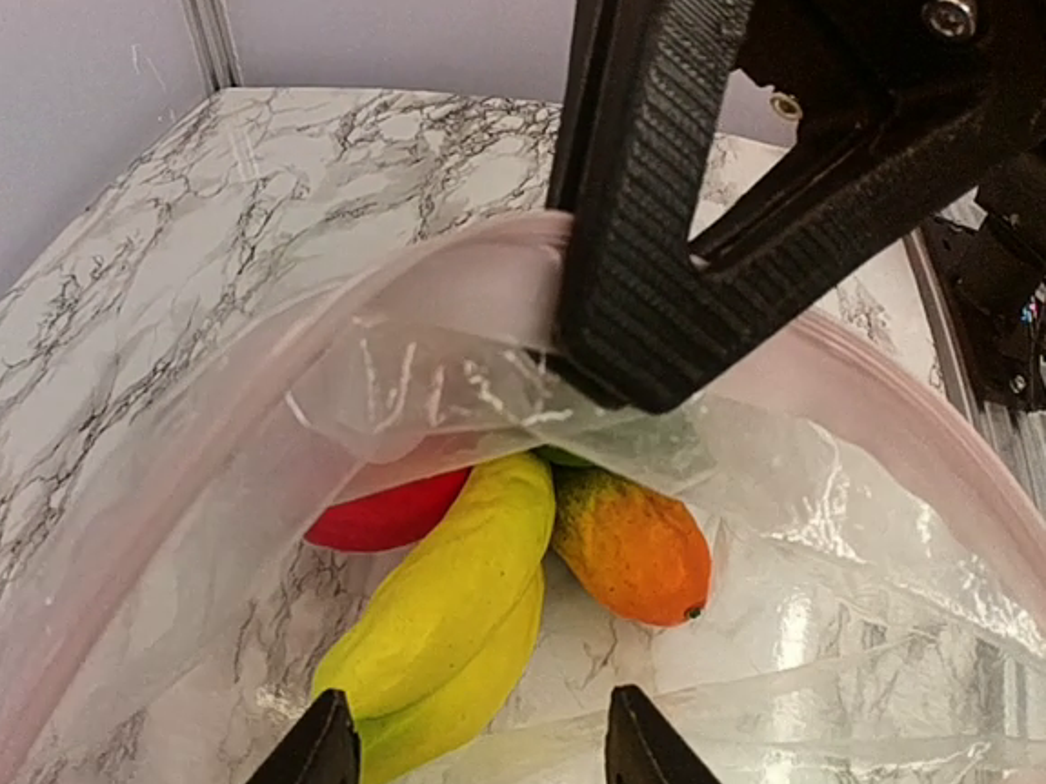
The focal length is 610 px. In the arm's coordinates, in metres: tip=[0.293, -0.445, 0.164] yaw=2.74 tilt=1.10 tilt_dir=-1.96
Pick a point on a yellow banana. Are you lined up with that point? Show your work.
Yellow banana: at (433, 613)
Where the gripper would land, going straight down: (494, 771)
Gap right in the image ≈ -0.015 m
Gap up in the image ≈ 0.040 m
Image right, in the arm's axes = (cos(yaw), sin(yaw)) = (cos(2.74), sin(2.74)) = (-0.920, 0.391)
Image up, in the arm's axes = (-sin(yaw), cos(yaw)) = (-0.391, -0.920)
Move = gap right × image right + gap up × image up = -0.015 × (-0.920, 0.391) + 0.040 × (-0.391, -0.920) = (-0.002, -0.043) m
Target = tip + move = (0.293, -0.445) + (-0.002, -0.043) = (0.291, -0.488) m
Length of the move = √((-0.002)² + (-0.043)²) = 0.043 m
Lined up (within 0.02 m)? 0.043 ≥ 0.02, so no
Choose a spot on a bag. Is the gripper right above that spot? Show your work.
Bag: at (857, 675)
Where the gripper would land, going straight down: (494, 771)
Gap right in the image ≈ 0.165 m
Gap up in the image ≈ 0.021 m
Image right, in the arm's axes = (cos(yaw), sin(yaw)) = (cos(2.74), sin(2.74)) = (-0.920, 0.391)
Image up, in the arm's axes = (-sin(yaw), cos(yaw)) = (-0.391, -0.920)
Move = gap right × image right + gap up × image up = 0.165 × (-0.920, 0.391) + 0.021 × (-0.391, -0.920) = (-0.160, 0.045) m
Target = tip + move = (0.293, -0.445) + (-0.160, 0.045) = (0.133, -0.400) m
Length of the move = √((-0.160)² + 0.045²) = 0.166 m
Lined up (within 0.02 m)? 0.166 ≥ 0.02, so no
